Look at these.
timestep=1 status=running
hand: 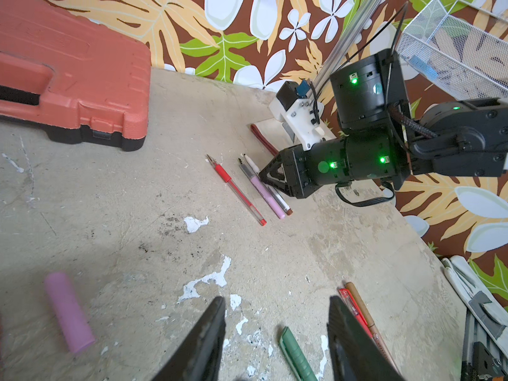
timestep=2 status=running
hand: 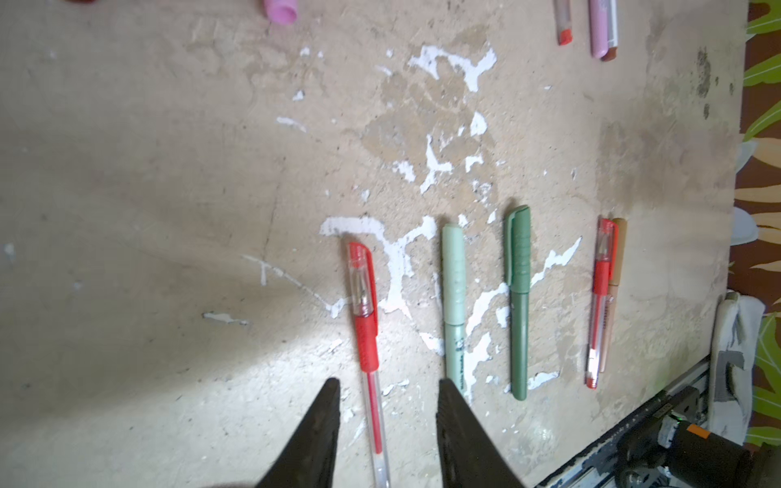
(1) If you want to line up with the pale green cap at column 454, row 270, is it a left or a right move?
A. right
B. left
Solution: A
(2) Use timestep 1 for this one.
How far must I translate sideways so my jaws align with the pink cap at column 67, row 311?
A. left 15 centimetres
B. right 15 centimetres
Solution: A
